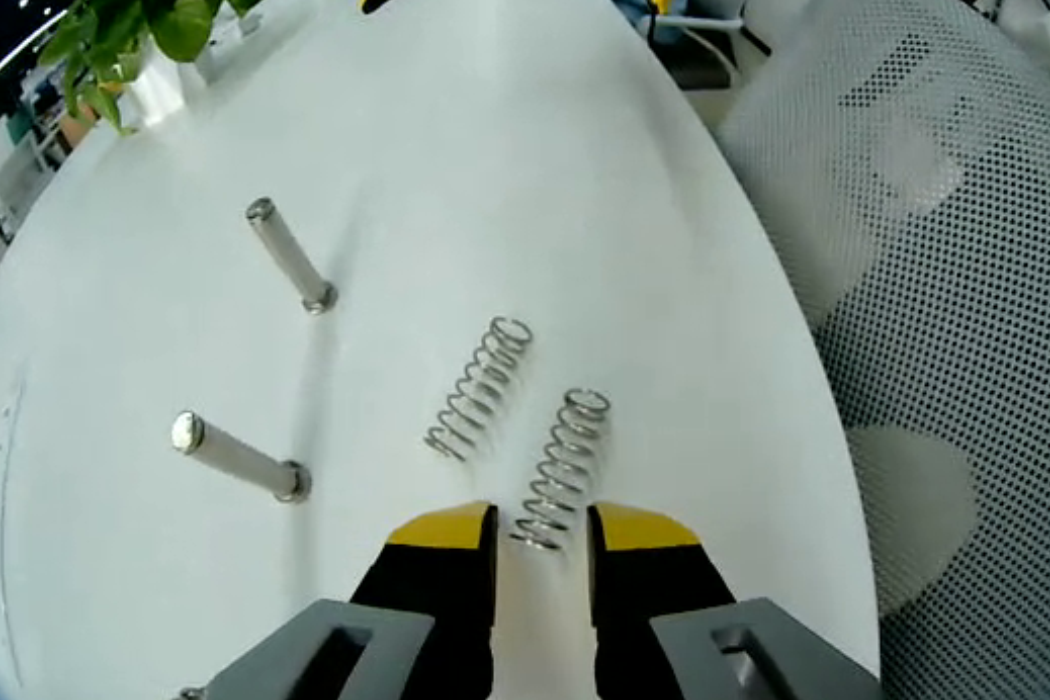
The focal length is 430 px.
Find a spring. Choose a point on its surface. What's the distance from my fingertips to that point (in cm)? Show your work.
Where the fingertips would meet: pixel (543, 521), depth ~ 11.6 cm
Spring: pixel (480, 389), depth ~ 14.7 cm
Forward = object depth - fingertip depth = 14.7 - 11.6 = 3.1 cm
Right of the fingertips ~ -2.1 cm
Down from the fingertips ~ -3.5 cm
Straight-line distance = sqrt(forward**2 + right**2 + down**2) = sqrt(3.1**2 + (-2.1)**2 + (-3.5)**2) = 5.1 cm
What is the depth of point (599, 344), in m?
0.154
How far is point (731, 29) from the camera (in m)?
0.775
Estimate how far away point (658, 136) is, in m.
0.222
